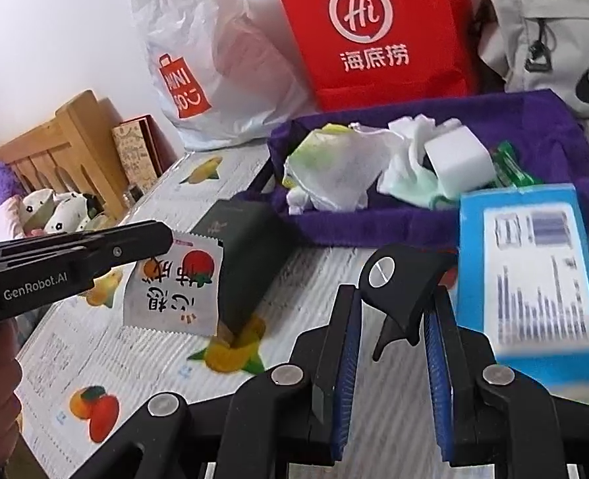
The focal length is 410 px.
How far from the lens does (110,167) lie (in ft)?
3.446

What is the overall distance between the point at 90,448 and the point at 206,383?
0.148 m

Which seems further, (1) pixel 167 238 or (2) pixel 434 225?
(2) pixel 434 225

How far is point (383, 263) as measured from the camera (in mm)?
122

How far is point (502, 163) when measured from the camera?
36.1 centimetres

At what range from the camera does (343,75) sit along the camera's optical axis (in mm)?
524

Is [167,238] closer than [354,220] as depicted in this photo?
Yes

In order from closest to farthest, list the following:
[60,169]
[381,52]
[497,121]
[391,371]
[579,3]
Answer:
[391,371] → [579,3] → [497,121] → [381,52] → [60,169]

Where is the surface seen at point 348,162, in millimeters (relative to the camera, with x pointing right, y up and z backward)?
(53, 77, -398)

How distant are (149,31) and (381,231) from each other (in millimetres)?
453

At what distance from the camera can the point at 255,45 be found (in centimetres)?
53.9

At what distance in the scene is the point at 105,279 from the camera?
0.509 metres

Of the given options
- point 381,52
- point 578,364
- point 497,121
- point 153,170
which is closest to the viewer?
point 578,364

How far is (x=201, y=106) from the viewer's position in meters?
0.570

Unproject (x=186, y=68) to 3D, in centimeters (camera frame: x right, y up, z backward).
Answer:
(-16.4, 23.2, -52.7)

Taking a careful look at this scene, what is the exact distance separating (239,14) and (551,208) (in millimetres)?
489

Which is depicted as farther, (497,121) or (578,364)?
(497,121)

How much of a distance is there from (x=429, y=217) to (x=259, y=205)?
0.154 metres

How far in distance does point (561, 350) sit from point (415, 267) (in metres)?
0.126

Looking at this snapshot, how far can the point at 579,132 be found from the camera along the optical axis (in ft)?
1.044

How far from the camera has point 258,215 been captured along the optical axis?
366mm

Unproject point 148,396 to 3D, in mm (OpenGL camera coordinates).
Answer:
(-140, -143, -339)

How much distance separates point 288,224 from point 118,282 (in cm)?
25.8
